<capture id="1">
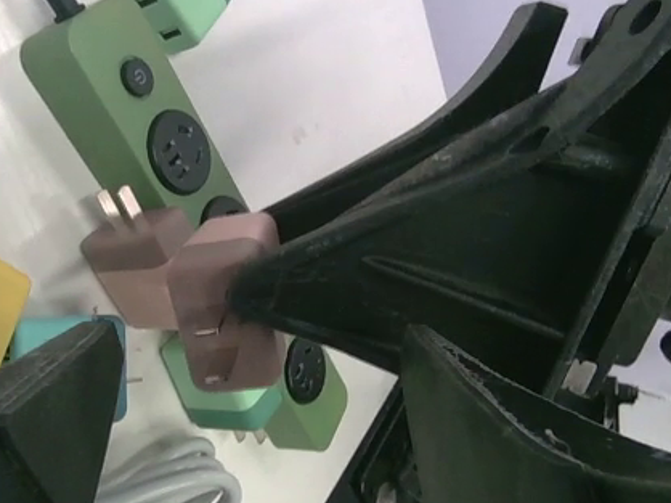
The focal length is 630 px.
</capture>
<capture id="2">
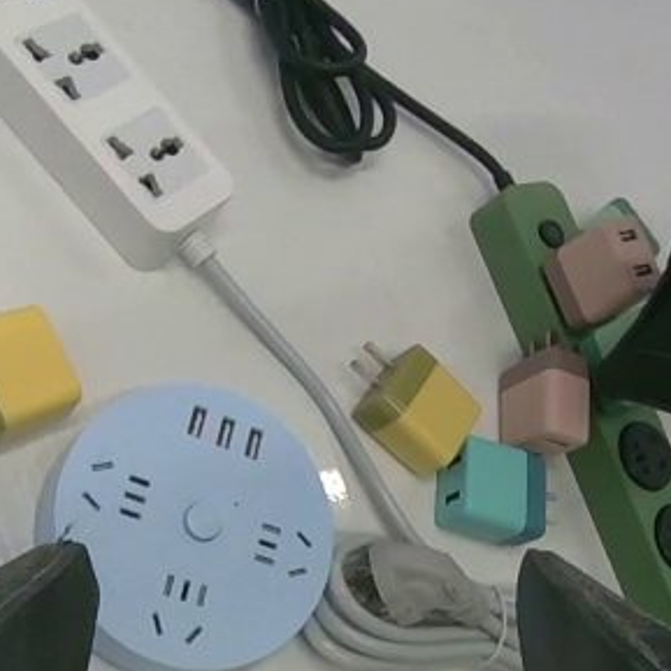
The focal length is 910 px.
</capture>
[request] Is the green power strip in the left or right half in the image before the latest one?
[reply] left
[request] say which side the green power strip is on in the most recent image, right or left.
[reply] right
